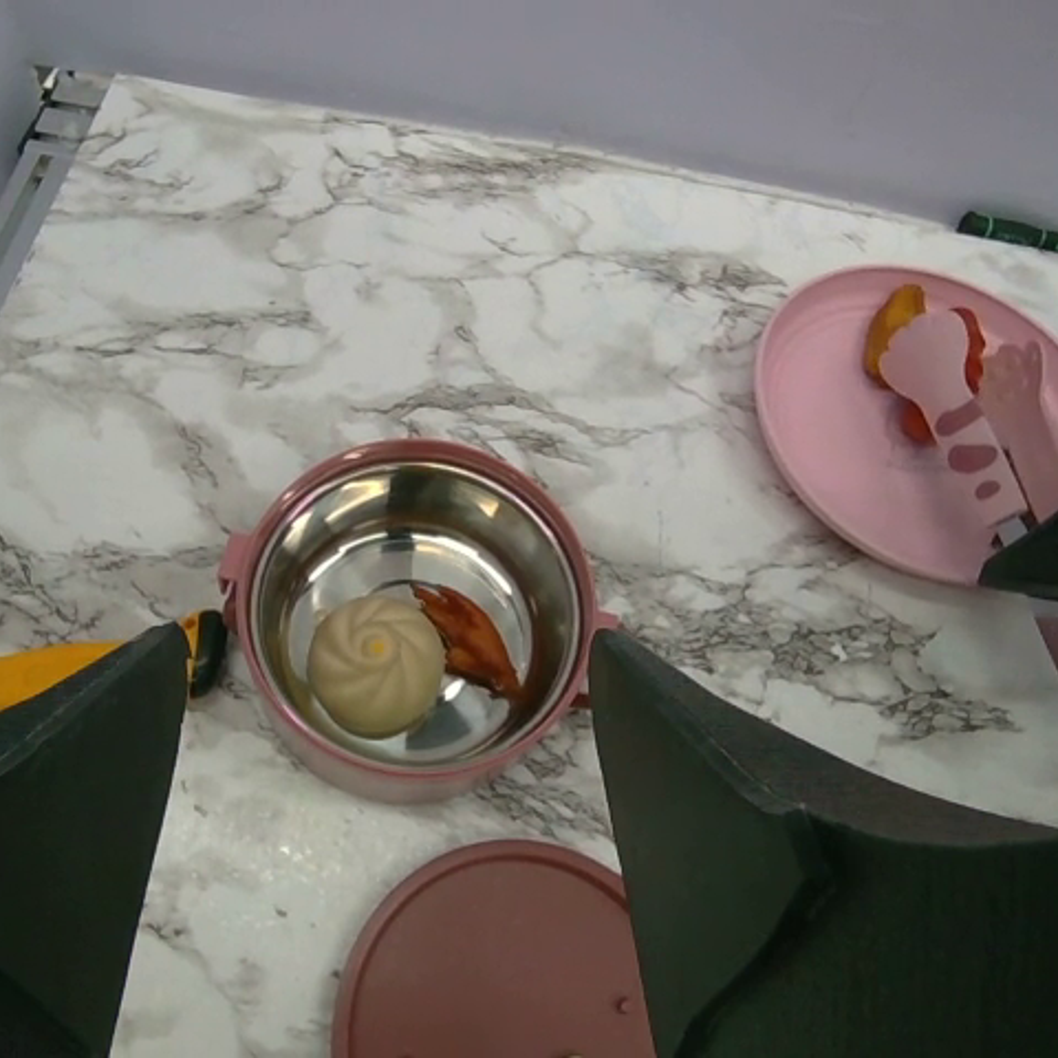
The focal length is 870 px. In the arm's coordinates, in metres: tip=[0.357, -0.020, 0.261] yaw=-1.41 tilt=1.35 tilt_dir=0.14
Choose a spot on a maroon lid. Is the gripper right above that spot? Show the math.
Maroon lid: pixel (499, 948)
Going straight down, the gripper lands at: (359, 847)
Gap right in the image ≈ 0.057 m
Gap up in the image ≈ -0.040 m
Image right, in the arm's axes = (cos(yaw), sin(yaw)) = (cos(-1.41), sin(-1.41)) = (0.160, -0.987)
Image up, in the arm's axes = (-sin(yaw), cos(yaw)) = (0.987, 0.160)
Move = gap right × image right + gap up × image up = 0.057 × (0.160, -0.987) + (-0.040) × (0.987, 0.160) = (-0.030, -0.063) m
New position = tip + move = (0.357, -0.020) + (-0.030, -0.063) = (0.327, -0.083) m
Distance to move = √((-0.030)² + (-0.063)²) = 0.070 m
Lined up (within 0.02 m)? 0.070 ≥ 0.02, so no
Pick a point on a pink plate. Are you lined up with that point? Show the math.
Pink plate: pixel (882, 490)
Going straight down, the gripper lands at: (359, 847)
Gap right in the image ≈ 0.273 m
Gap up in the image ≈ 0.182 m
Image right, in the arm's axes = (cos(yaw), sin(yaw)) = (cos(-1.41), sin(-1.41)) = (0.160, -0.987)
Image up, in the arm's axes = (-sin(yaw), cos(yaw)) = (0.987, 0.160)
Move = gap right × image right + gap up × image up = 0.273 × (0.160, -0.987) + 0.182 × (0.987, 0.160) = (0.223, -0.240) m
New position = tip + move = (0.357, -0.020) + (0.223, -0.240) = (0.580, -0.260) m
Distance to move = √(0.223² + (-0.240)²) = 0.328 m
Lined up (within 0.02 m)? 0.328 ≥ 0.02, so no
